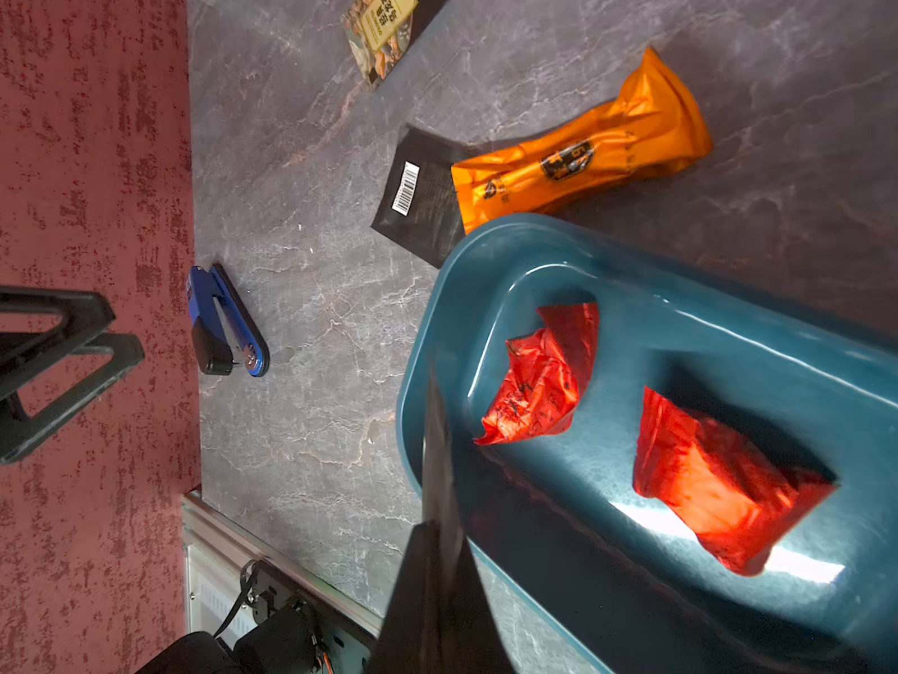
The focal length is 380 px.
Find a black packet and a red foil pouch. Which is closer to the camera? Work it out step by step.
Black packet: pixel (420, 190), depth ≈ 29.7 cm
Red foil pouch: pixel (704, 469), depth ≈ 16.6 cm
Comparison: 16.6 < 29.7
Closer: red foil pouch
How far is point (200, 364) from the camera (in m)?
0.402
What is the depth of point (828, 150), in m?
0.169
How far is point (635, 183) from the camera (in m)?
0.214
